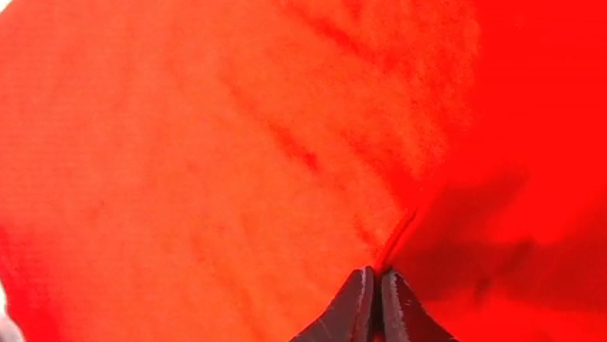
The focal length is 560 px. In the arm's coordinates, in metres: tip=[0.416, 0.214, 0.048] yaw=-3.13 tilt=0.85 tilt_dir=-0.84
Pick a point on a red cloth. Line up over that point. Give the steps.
Red cloth: at (549, 66)
Going straight down, the gripper lands at: (436, 253)
Gap right in the image ≈ 0.031 m
Gap up in the image ≈ 0.056 m
Image right, in the arm's axes = (cos(yaw), sin(yaw)) = (cos(-3.13), sin(-3.13)) = (-1.000, -0.012)
Image up, in the arm's axes = (-sin(yaw), cos(yaw)) = (0.012, -1.000)
Move = gap right × image right + gap up × image up = 0.031 × (-1.000, -0.012) + 0.056 × (0.012, -1.000) = (-0.030, -0.056) m
Target = tip + move = (0.416, 0.214) + (-0.030, -0.056) = (0.386, 0.158) m
Distance to move = √((-0.030)² + (-0.056)²) = 0.064 m
Lined up before the move (within 0.02 m)? 0.064 ≥ 0.02, so no
